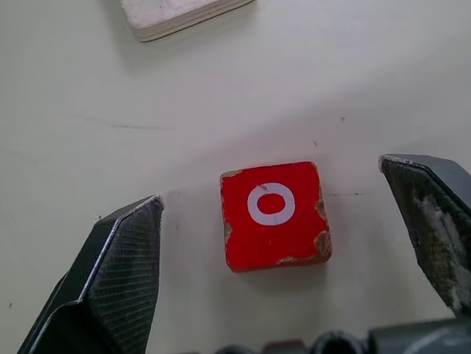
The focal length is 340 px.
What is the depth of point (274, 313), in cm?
10.5
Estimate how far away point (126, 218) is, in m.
0.08
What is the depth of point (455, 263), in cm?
6.8
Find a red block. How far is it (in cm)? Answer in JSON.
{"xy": [275, 225], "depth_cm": 10.0}
